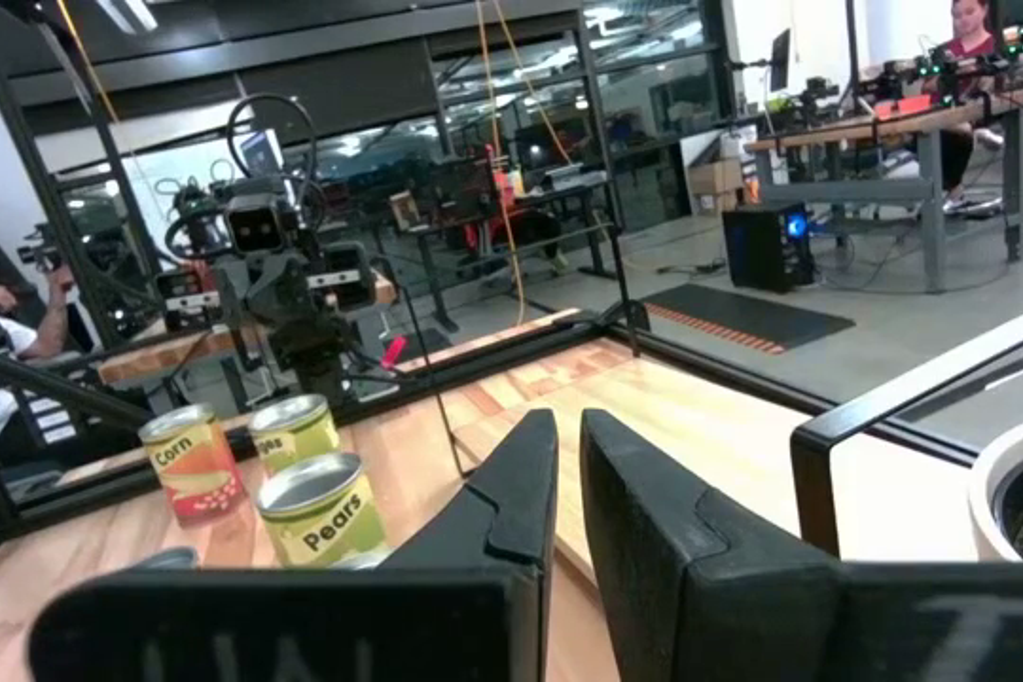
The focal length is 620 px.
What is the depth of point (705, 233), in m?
5.079
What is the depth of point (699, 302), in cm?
375.3
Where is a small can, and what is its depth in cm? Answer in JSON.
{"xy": [184, 436], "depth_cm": 55.6}
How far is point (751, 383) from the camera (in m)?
0.559
